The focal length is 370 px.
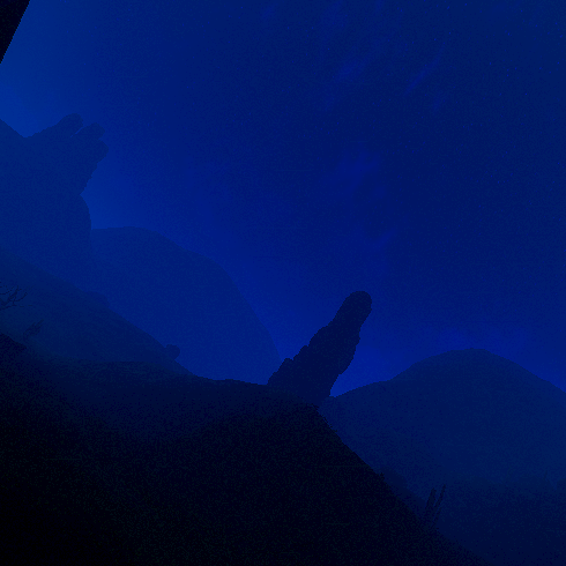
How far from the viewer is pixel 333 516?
2665cm

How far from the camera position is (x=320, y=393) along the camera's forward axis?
66916mm

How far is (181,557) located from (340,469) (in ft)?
52.4

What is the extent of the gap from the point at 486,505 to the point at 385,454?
2032 centimetres

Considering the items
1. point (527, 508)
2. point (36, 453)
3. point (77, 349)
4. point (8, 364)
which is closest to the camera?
point (36, 453)

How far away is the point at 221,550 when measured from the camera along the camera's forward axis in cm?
2241

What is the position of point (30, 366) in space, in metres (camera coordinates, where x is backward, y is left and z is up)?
(-44.63, 29.17, -9.97)

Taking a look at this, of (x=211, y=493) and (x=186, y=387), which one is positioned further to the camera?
(x=186, y=387)

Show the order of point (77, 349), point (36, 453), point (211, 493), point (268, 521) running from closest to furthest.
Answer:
point (36, 453) → point (268, 521) → point (211, 493) → point (77, 349)

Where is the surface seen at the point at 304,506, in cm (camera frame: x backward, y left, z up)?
(-2678, -168, -1701)

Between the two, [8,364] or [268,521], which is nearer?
[268,521]

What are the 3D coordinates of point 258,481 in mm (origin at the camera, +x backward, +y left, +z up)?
(-29309, 1955, -16280)

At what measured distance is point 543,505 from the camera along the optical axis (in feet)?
148

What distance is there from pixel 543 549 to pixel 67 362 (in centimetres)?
6722

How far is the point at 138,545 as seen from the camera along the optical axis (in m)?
16.9

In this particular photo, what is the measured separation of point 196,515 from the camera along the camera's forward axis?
25.5 meters

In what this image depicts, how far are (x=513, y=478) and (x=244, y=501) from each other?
6690cm

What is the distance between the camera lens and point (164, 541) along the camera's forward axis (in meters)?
19.1

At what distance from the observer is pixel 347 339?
71857 mm

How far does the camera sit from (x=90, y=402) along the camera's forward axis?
45.5 meters

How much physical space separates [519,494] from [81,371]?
6494 cm

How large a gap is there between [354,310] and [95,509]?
6312 cm

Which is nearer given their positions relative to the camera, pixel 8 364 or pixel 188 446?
pixel 188 446
